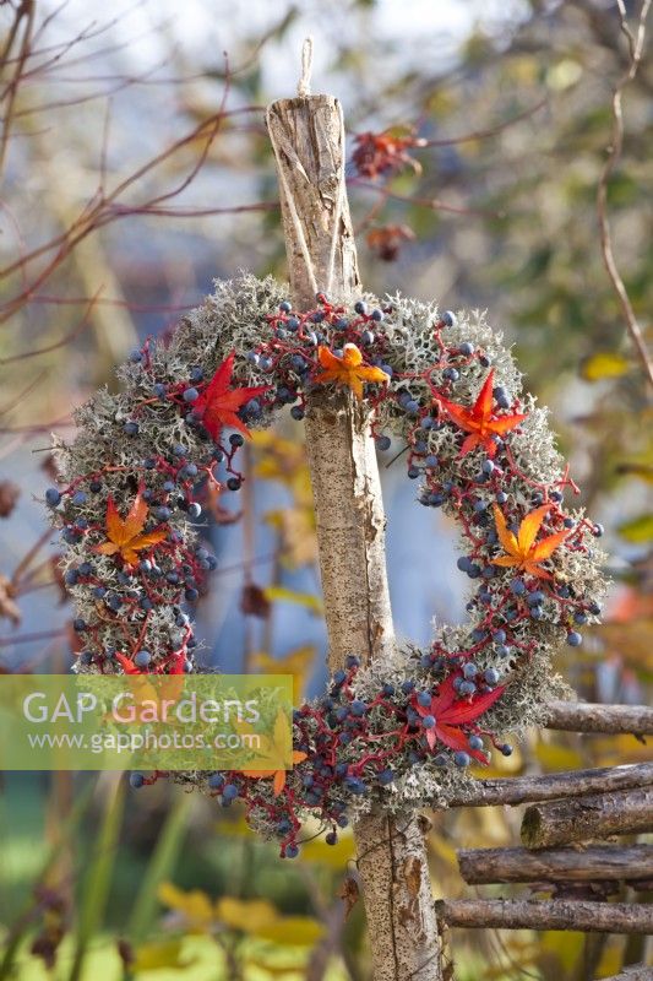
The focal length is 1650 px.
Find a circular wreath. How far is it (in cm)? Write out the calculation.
Position in the image: (452, 471)
Edges: (129, 358), (540, 711)
Span in the image = sqrt((540 - 129)**2 + (711 - 358)**2) = 542 px
True span ~ 29.6 cm
Distance from the camera = focal length * true span / span in the image = 1650 * 29.6 / 542 = 90.1 cm
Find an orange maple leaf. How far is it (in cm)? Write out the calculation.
Position in the image: (480, 419)
Edges: (441, 396), (495, 453)
Span in the image = sqrt((495 - 441)**2 + (453 - 396)**2) = 79 px
True span ~ 4.2 cm
Distance from the camera = focal length * true span / span in the image = 1650 * 4.2 / 79 = 87.7 cm
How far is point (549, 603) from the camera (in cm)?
90.0
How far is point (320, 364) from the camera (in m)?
0.90
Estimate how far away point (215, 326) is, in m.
0.92
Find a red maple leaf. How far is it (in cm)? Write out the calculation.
Position in the image: (455, 715)
Edges: (433, 748), (501, 684)
Span in the image = sqrt((501 - 433)**2 + (748 - 684)**2) = 93 px
True span ~ 5.1 cm
Distance from the camera = focal length * true span / span in the image = 1650 * 5.1 / 93 = 90.5 cm
